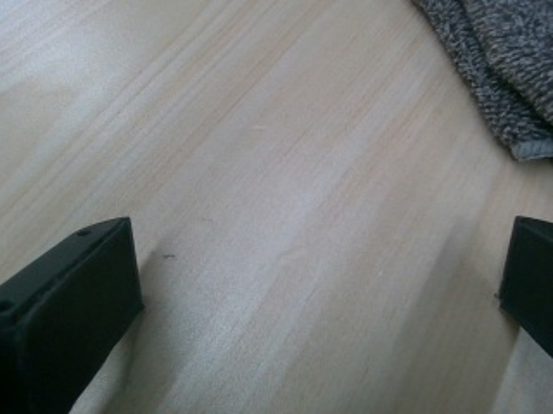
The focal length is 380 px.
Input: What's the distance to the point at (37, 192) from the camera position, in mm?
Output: 114 millimeters.
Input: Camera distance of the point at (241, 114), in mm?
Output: 128 millimeters, roughly.
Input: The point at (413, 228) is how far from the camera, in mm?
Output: Somewhere near 110 millimeters.
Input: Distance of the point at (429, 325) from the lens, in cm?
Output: About 9.8 centimeters from the camera.
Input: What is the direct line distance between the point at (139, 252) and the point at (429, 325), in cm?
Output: approx 8.2 centimeters
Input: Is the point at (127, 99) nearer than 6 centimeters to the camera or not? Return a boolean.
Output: false
